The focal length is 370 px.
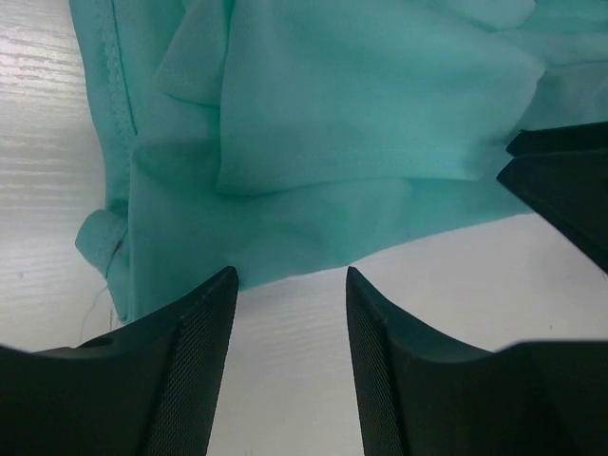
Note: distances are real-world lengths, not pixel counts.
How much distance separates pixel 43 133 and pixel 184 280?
0.075 meters

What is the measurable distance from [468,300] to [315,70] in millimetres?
219

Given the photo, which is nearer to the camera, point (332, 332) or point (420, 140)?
point (420, 140)

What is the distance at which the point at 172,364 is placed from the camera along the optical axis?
0.254 feet

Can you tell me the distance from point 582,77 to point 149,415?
27.5cm

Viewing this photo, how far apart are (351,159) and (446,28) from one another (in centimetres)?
6.4

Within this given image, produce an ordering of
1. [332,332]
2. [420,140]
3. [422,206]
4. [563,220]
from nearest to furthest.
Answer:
[563,220], [420,140], [422,206], [332,332]

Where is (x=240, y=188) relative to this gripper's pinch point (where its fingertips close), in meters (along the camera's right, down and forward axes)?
(-0.020, -0.034, 0.003)

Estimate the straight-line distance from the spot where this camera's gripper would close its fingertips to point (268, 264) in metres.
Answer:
0.020

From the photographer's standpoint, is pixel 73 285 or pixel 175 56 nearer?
pixel 175 56

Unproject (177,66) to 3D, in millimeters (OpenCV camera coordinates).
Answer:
(-43, -55, 125)

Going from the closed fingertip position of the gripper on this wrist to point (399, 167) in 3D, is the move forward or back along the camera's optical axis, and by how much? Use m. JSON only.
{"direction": "forward", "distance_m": 0.026}

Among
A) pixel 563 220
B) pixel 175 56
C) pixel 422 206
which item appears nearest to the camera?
pixel 175 56

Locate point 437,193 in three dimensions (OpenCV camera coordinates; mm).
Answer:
(74, -21, 207)

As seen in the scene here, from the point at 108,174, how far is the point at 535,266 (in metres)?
0.311

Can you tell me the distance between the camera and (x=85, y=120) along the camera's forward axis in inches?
5.52

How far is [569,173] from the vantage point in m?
0.141

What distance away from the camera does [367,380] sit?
0.311 ft

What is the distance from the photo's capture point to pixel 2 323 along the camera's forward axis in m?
0.155

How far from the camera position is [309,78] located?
0.138m

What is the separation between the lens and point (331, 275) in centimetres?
21.7

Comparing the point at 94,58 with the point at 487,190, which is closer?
the point at 94,58

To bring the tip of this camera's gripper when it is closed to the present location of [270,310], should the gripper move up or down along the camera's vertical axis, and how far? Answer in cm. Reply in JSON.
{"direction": "down", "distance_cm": 2.7}

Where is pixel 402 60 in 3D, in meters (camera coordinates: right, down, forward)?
(0.039, -0.068, 0.147)

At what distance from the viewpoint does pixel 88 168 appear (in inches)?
5.78

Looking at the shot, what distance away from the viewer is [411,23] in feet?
0.460

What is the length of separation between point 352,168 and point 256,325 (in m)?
0.104
